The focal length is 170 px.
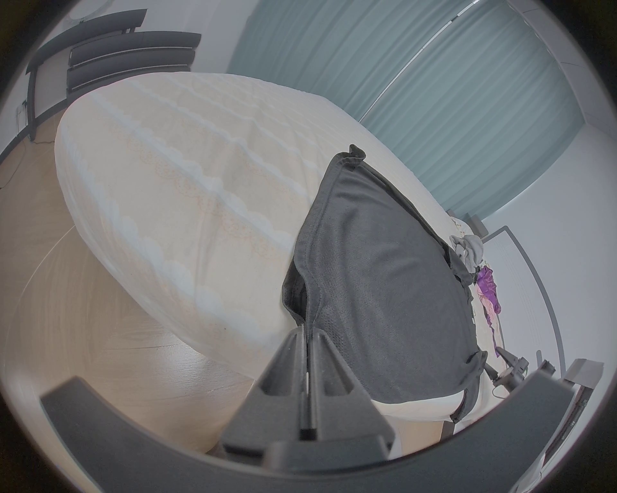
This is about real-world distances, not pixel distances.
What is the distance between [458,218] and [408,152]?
38.80 inches

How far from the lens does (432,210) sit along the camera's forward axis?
0.69 meters

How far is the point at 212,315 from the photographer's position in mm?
99

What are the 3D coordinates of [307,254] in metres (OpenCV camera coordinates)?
(0.000, 0.006, 0.142)

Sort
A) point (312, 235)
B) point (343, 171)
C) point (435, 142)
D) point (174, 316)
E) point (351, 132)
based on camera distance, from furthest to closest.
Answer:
1. point (435, 142)
2. point (351, 132)
3. point (343, 171)
4. point (312, 235)
5. point (174, 316)

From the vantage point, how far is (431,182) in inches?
54.10

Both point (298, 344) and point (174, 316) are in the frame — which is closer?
point (298, 344)

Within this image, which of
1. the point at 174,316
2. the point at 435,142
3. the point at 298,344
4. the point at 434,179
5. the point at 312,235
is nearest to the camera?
the point at 298,344

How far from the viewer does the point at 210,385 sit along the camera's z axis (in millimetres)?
320

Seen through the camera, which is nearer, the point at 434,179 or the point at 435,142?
the point at 435,142

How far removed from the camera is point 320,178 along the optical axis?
23.6 centimetres

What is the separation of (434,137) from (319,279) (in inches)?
70.55

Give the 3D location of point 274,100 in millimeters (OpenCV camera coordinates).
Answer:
(-88, -391, 352)

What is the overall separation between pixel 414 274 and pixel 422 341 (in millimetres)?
101

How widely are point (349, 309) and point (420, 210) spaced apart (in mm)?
547

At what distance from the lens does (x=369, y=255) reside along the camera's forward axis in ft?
0.62

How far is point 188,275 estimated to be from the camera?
0.10 meters

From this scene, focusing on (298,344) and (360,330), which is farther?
(360,330)

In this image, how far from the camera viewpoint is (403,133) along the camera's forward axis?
1191 mm

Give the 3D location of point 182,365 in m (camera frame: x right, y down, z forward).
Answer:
(-0.325, 0.306, 0.309)

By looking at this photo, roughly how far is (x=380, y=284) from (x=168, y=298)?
0.650ft

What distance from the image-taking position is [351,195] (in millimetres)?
246

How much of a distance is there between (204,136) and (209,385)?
21.17 inches
